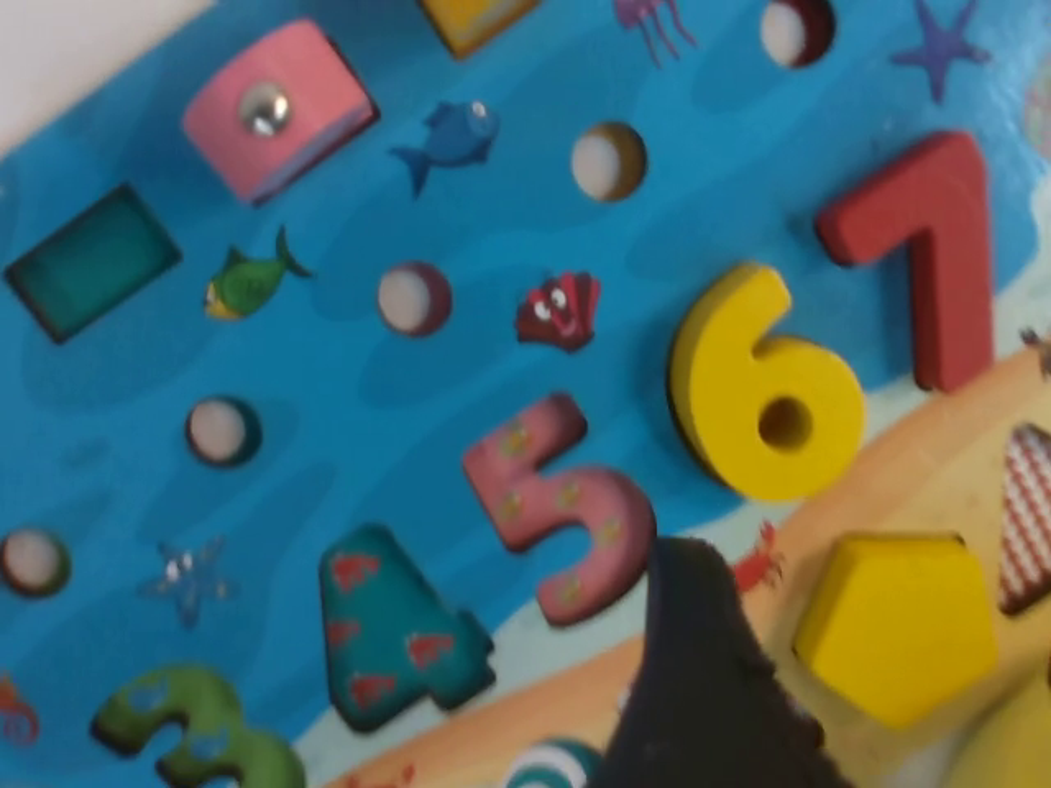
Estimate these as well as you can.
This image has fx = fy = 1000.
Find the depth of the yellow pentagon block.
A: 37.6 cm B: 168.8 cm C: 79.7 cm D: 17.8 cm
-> D
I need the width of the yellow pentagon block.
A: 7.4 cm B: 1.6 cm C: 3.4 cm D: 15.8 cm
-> C
